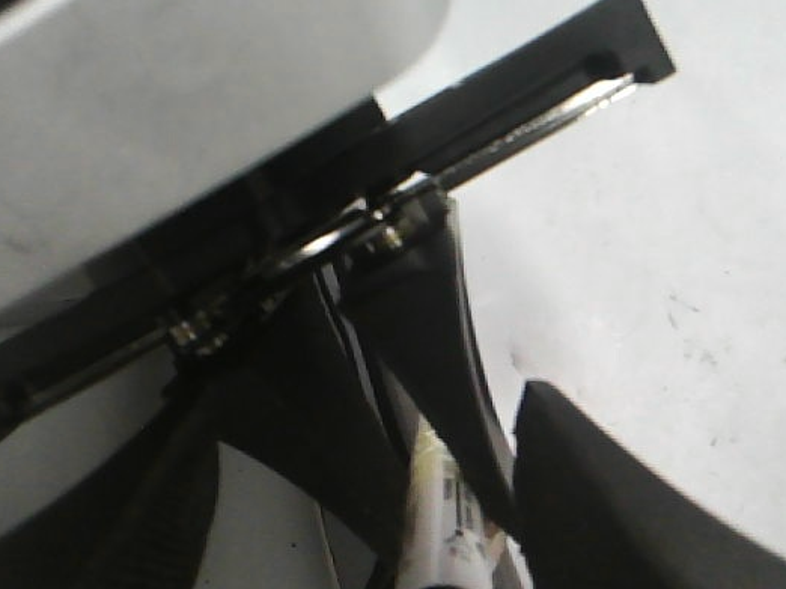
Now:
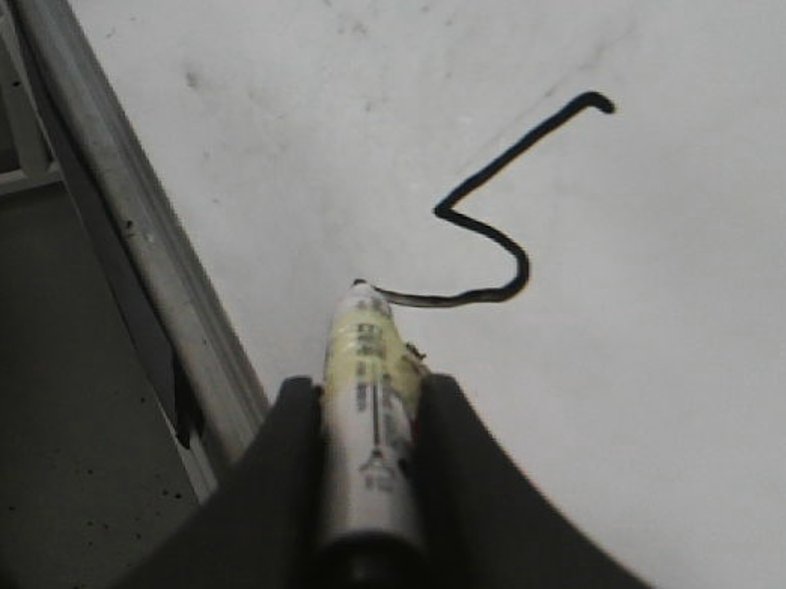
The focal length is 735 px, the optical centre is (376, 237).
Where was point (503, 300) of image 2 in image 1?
out of view
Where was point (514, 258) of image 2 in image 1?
out of view
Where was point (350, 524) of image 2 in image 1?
moved
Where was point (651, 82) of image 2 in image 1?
out of view
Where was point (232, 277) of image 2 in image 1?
hidden
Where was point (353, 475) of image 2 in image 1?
moved
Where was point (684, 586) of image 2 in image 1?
out of view
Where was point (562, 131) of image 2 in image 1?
out of view
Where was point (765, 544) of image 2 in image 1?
out of view
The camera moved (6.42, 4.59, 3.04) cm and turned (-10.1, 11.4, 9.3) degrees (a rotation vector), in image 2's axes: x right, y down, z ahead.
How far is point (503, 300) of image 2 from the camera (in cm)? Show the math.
Same point in image 1: out of view, so can't triangulate
Depth: about 19.2 cm
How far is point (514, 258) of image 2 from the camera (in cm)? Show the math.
Same point in image 1: out of view, so can't triangulate
Depth: about 19.3 cm
